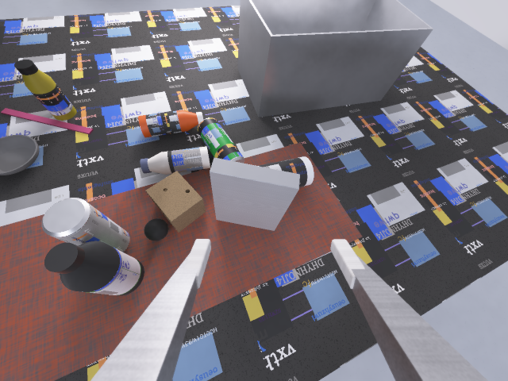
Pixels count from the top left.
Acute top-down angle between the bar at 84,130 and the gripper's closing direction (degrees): 12
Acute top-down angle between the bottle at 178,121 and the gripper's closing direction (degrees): 18
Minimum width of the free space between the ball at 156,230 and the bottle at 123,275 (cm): 3.6
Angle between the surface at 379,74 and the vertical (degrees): 0
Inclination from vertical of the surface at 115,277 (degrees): 0
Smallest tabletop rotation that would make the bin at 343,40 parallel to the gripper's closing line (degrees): 17
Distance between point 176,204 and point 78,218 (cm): 13.3
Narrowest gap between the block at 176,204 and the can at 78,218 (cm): 6.7
